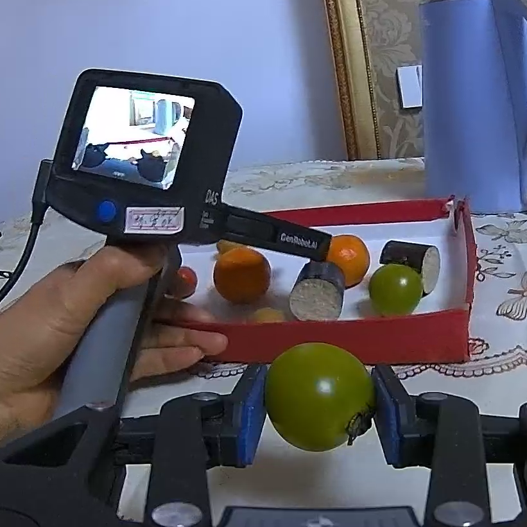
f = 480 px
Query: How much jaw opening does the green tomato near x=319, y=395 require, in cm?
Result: Approx. 2.7 cm
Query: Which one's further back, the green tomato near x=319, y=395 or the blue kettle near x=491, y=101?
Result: The blue kettle
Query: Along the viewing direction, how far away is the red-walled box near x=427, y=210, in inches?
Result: Approx. 16.3 in
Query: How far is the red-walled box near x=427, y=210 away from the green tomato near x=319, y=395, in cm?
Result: Approx. 31.9 cm
